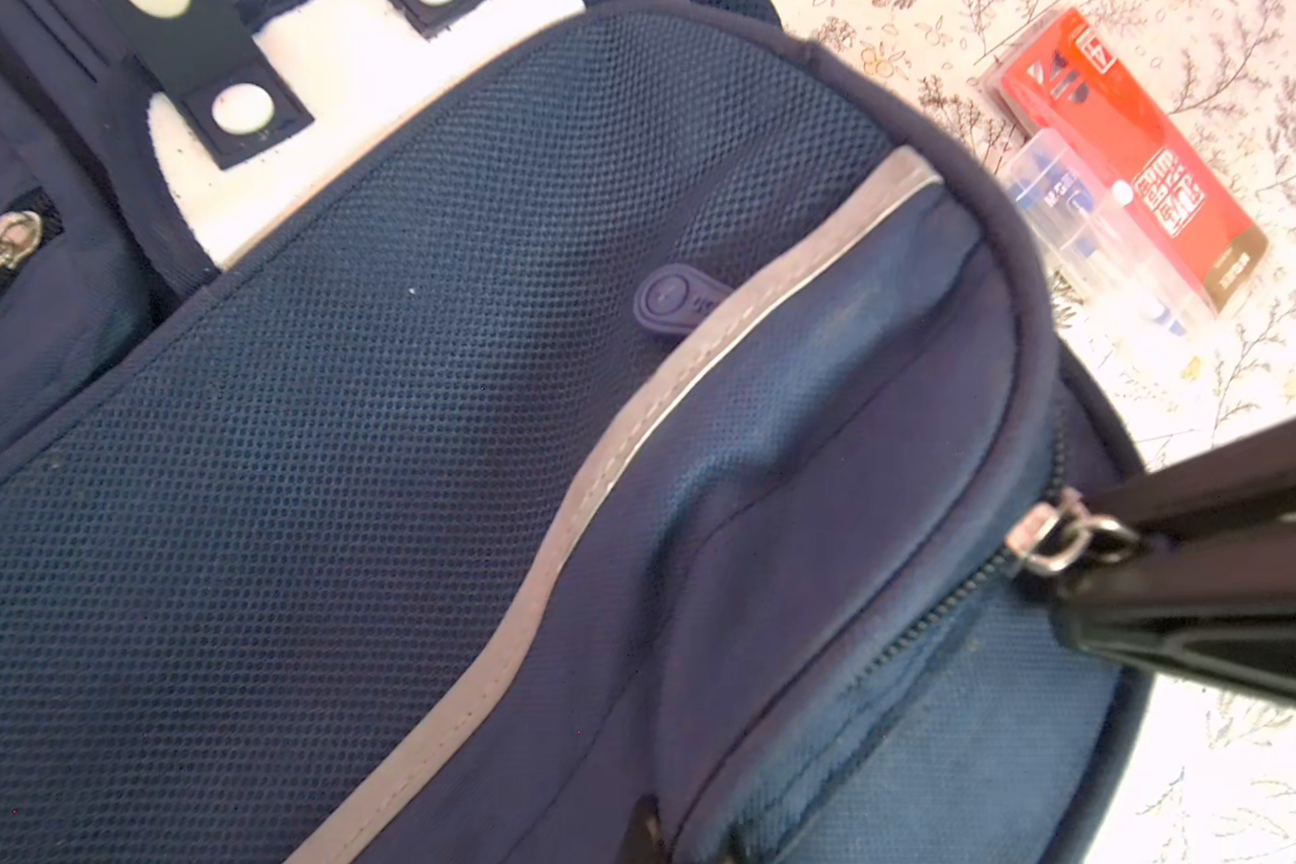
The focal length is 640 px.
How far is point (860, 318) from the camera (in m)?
0.098
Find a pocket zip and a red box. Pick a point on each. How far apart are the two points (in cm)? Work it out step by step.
Pocket zip: pixel (28, 225), depth ≈ 15.4 cm
Red box: pixel (1070, 90), depth ≈ 33.5 cm
Offset in the image plane ≈ 38.3 cm
Depth offset = 33.5 - 15.4 = 18.1 cm
Total distance = √(offset in the image plane² + depth offset²) = √(38.3² + 18.1²) = 42.4 cm
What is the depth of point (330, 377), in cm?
13.7
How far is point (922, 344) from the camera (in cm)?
9.6
